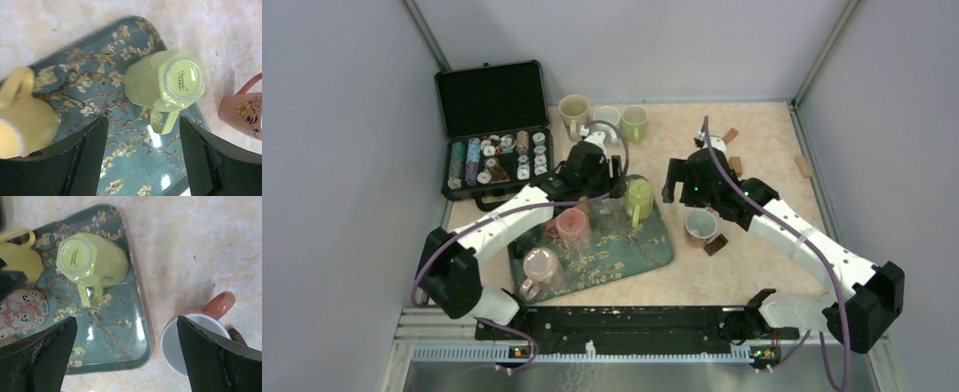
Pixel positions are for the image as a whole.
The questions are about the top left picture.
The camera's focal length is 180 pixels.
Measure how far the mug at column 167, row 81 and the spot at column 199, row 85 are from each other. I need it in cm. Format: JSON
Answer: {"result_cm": 3.9}
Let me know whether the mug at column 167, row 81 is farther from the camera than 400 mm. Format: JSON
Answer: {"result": false}
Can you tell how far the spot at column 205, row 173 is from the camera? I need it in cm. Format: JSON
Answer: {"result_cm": 8.6}
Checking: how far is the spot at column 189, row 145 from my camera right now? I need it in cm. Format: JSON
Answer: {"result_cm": 11.4}
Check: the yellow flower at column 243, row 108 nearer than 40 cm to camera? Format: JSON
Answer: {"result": true}
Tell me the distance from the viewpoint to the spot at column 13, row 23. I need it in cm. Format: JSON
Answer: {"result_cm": 24.7}
